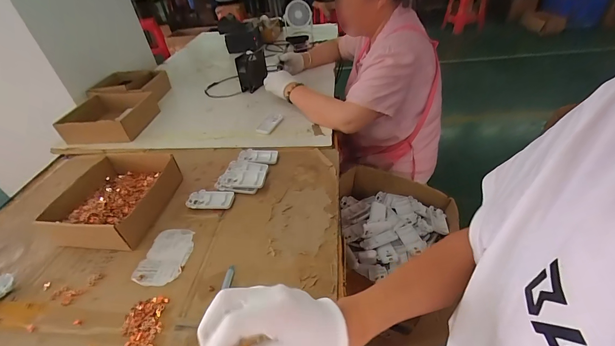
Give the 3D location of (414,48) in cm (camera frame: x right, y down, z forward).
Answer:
(27.1, -31.5, 76.1)

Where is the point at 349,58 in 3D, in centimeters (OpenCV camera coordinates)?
(16.3, -44.8, 117.4)

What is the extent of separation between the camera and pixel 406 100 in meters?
0.81

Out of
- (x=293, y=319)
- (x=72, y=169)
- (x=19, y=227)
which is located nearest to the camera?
(x=293, y=319)

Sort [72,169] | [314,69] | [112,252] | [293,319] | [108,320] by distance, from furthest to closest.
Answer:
[314,69] → [72,169] → [112,252] → [108,320] → [293,319]

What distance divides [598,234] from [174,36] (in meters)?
2.86

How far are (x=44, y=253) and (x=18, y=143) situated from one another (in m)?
0.73

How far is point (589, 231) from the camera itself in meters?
0.22

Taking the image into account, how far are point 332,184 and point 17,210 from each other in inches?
27.62

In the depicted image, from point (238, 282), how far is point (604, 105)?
479mm

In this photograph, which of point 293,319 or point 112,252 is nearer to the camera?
point 293,319

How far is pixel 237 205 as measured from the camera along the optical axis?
2.015 ft

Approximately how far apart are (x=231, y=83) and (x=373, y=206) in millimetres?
638

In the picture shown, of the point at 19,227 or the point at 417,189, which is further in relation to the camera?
the point at 417,189

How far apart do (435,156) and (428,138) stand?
0.07m

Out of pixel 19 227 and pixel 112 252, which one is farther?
pixel 19 227

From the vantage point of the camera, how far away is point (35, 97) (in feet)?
3.02

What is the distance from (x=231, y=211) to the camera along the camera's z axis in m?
0.60

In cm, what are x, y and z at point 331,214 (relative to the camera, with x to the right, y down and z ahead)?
(4.7, 8.2, 58.6)

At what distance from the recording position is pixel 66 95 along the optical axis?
3.045ft

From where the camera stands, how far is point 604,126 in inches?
8.65

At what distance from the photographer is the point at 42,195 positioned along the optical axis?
2.293 feet

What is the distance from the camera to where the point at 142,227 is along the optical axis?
56.6 centimetres
